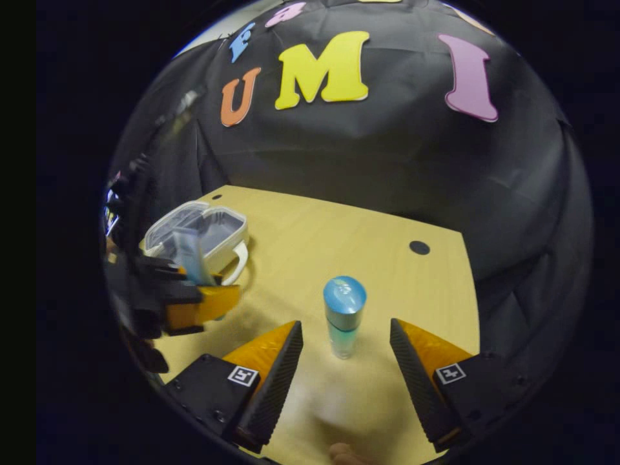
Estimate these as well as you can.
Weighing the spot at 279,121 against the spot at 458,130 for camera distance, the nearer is the spot at 458,130.
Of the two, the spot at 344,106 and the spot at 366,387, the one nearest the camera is the spot at 366,387.
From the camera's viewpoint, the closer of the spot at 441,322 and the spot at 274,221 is the spot at 441,322.
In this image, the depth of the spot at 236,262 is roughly 45.0 cm.
